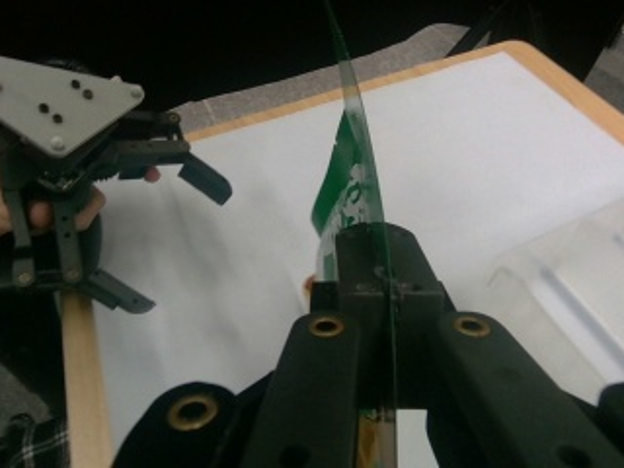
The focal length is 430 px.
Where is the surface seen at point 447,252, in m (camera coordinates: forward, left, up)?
(0.341, -0.111, -0.015)

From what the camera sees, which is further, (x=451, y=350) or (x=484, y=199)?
(x=484, y=199)

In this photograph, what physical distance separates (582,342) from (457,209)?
0.459 feet

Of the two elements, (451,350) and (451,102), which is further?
(451,102)

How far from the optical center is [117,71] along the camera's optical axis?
115.0 centimetres

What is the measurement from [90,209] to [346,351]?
27.8 centimetres

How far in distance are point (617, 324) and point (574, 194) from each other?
0.417 feet

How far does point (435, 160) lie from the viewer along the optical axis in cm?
40.0

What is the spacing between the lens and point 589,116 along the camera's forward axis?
0.46m

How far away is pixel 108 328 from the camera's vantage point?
0.33 metres

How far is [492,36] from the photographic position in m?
1.40

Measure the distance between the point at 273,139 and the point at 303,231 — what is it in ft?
0.39

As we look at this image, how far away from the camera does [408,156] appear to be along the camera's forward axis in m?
0.41

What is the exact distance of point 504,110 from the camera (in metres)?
0.44

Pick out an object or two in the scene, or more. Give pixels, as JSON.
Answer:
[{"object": "bag", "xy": [350, 176]}]

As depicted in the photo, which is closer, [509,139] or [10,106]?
[10,106]

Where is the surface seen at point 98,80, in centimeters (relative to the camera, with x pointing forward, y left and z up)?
(23.2, 11.4, 8.2)

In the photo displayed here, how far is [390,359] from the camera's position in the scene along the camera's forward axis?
0.256 feet
